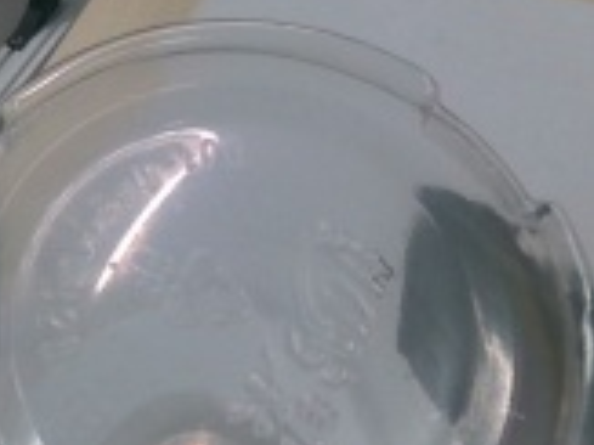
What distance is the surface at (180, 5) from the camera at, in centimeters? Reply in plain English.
The camera sees the surface at (180, 5) at a depth of 50.4 cm.
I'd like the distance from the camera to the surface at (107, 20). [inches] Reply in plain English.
The range from the camera to the surface at (107, 20) is 19.6 in.
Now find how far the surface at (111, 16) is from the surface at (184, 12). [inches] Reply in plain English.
The straight-line distance between the surface at (184, 12) and the surface at (111, 16) is 1.9 in.
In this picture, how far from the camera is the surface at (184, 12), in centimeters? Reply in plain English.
The depth of the surface at (184, 12) is 50.0 cm.
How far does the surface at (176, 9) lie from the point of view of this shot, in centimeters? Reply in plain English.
The camera is separated from the surface at (176, 9) by 50.3 cm.
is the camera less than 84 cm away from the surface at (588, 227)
Yes
